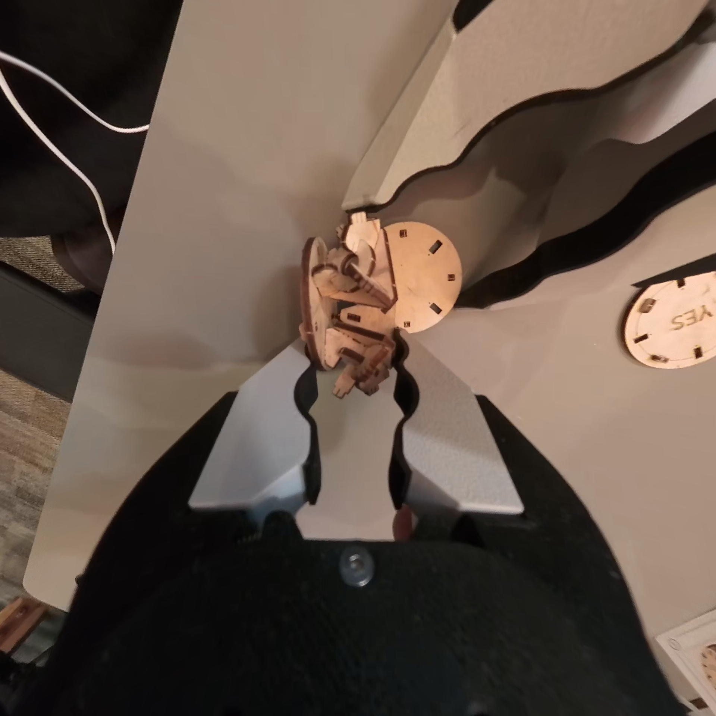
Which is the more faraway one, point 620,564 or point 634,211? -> I'd go with point 620,564.
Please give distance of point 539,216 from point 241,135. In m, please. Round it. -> That's roughly 0.14 metres.
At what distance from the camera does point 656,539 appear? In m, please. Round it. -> About 0.20 metres.
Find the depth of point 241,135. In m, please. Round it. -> Maybe 0.13 metres.
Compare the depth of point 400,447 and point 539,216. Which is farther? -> Point 539,216.
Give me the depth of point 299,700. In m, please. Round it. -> Depth: 0.04 metres.
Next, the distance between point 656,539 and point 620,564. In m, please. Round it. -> I'd say 0.03 metres.
